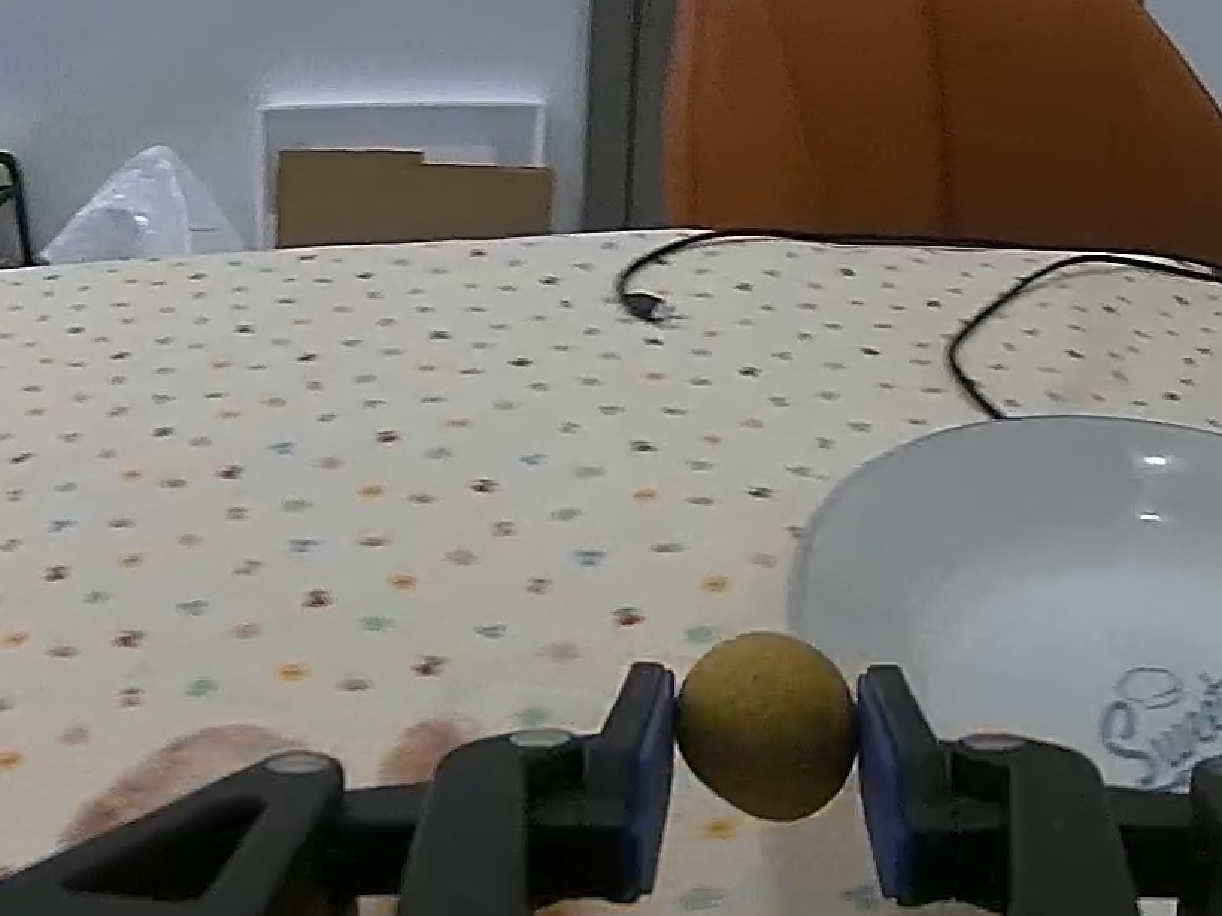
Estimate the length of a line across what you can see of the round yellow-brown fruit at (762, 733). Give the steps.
Physical size ≈ 2.2 cm
Opposite edges: (721, 796), (818, 650)
Size in the image = √((818 − 721)² + (796 − 650)²) = 175 px
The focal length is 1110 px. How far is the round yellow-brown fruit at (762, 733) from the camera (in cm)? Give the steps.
Depth = focal length × physical size / size in the image = 1110 × 2.2 / 175 = 14.0 cm
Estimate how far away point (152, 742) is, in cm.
23.2
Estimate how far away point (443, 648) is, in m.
0.276
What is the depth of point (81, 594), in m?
0.275
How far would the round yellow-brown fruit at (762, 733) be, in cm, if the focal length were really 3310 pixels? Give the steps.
Depth = focal length × physical size / size in the image = 3310 × 2.2 / 175 = 41.6 cm
